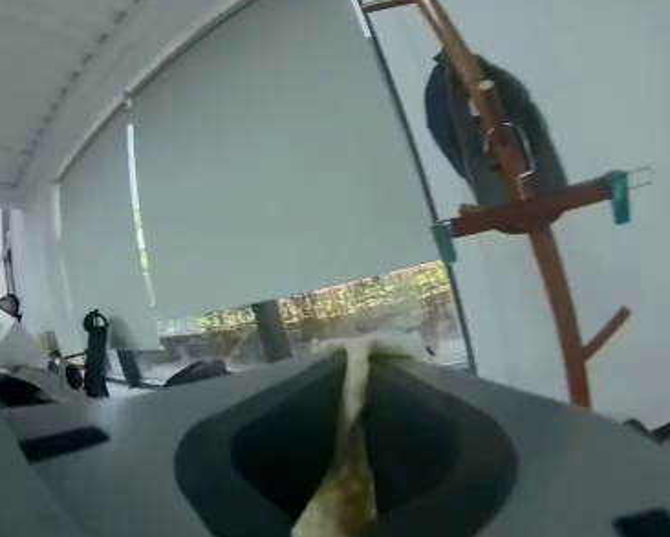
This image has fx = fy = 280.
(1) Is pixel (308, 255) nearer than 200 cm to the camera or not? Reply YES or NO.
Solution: YES
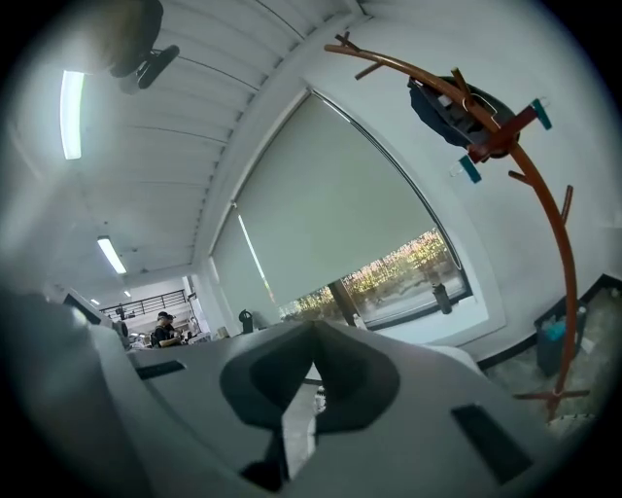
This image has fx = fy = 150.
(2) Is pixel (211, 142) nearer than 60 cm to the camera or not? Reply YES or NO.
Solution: NO
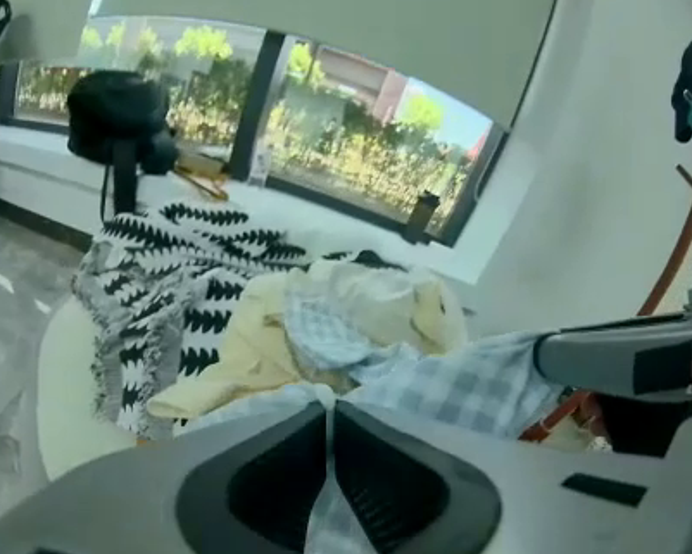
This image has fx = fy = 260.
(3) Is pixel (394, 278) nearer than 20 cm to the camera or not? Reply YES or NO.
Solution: NO
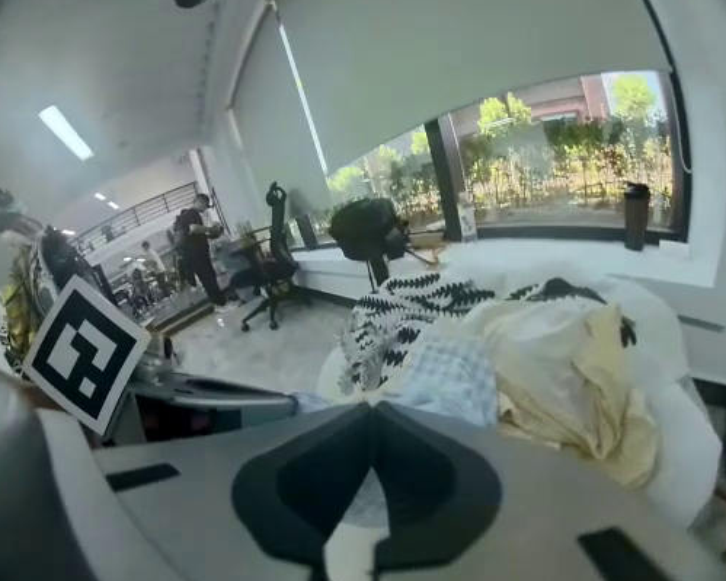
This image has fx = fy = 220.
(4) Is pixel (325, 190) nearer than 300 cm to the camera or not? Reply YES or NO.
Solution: YES
